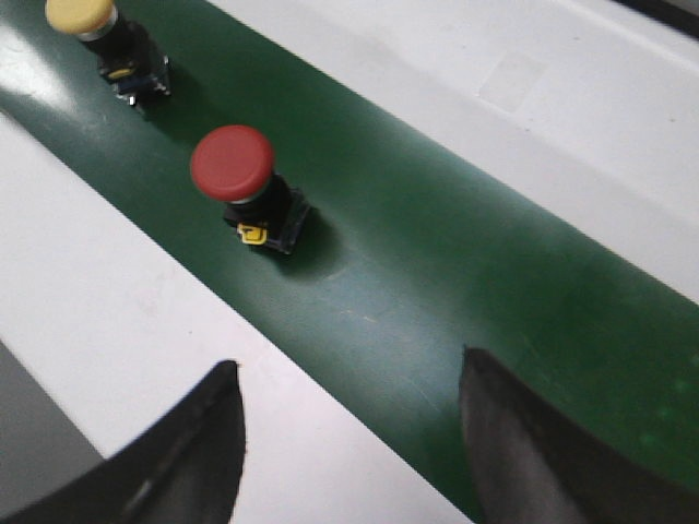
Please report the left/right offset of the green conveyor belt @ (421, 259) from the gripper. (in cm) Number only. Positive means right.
3.5
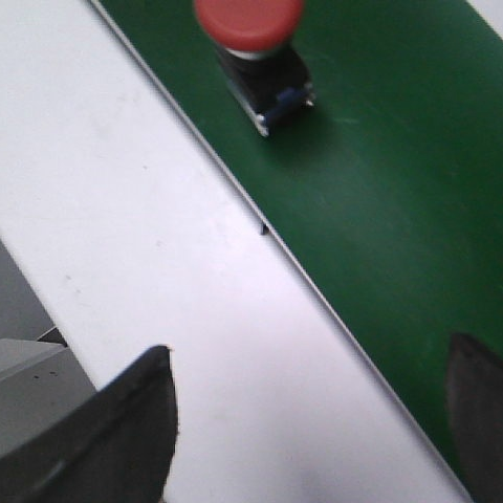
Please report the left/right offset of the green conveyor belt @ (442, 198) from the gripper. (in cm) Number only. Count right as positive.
6.0
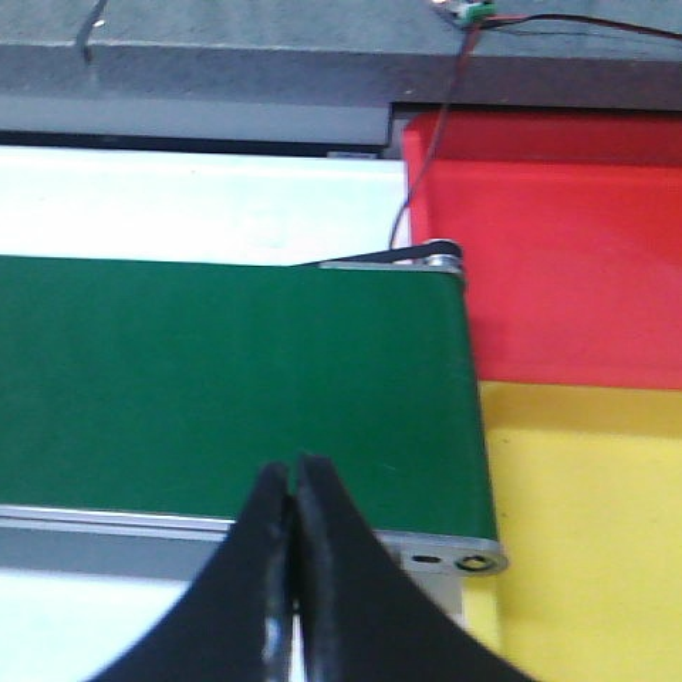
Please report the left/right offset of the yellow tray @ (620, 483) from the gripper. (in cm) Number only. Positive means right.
16.9
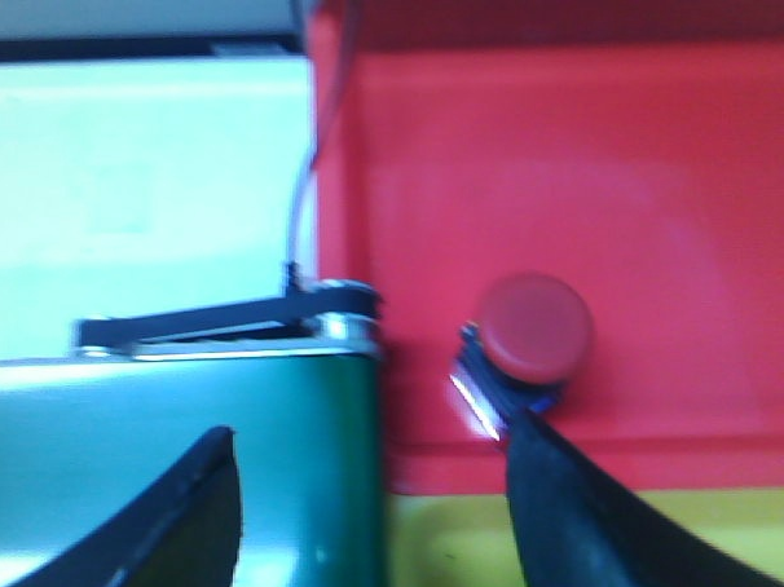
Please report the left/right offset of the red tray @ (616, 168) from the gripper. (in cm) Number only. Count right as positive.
12.2
